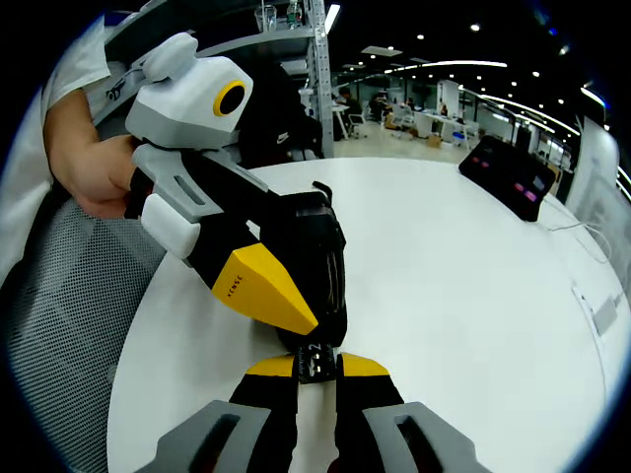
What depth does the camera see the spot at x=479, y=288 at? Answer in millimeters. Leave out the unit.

167

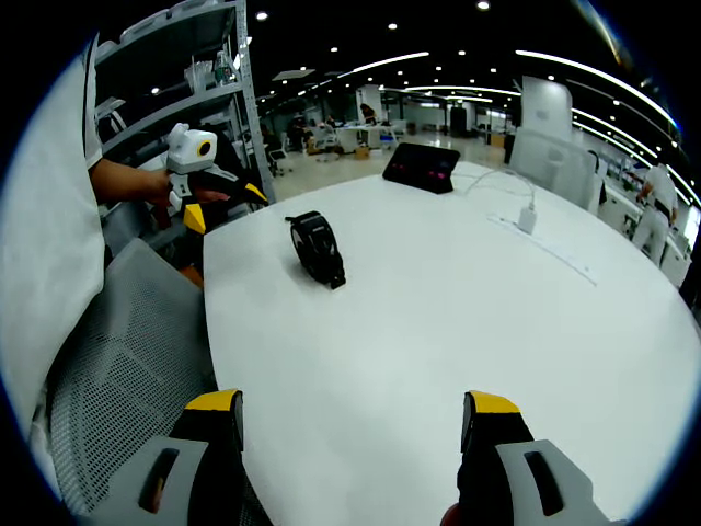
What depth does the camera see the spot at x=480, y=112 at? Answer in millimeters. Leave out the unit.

3758

